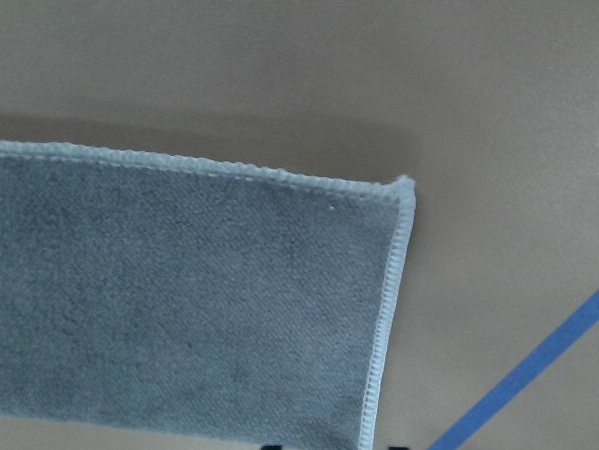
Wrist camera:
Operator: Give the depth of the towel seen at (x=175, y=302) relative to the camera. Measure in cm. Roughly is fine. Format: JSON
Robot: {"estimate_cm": 19}
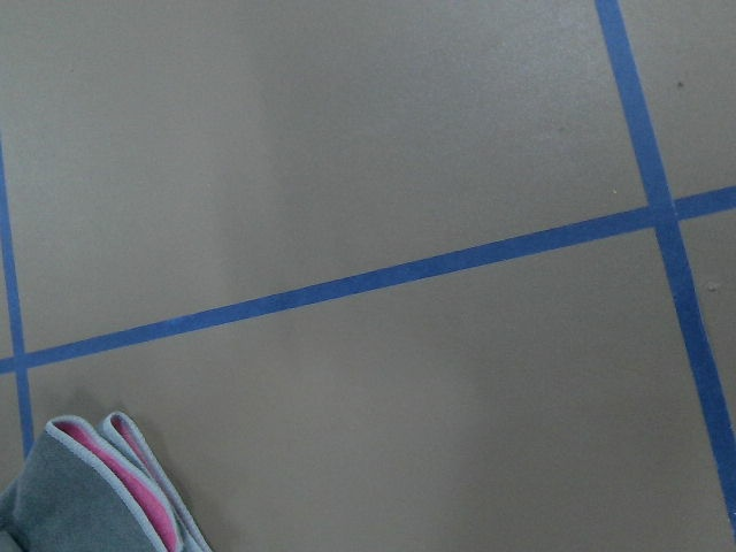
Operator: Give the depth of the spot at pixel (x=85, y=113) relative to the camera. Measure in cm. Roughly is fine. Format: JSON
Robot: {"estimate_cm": 35}
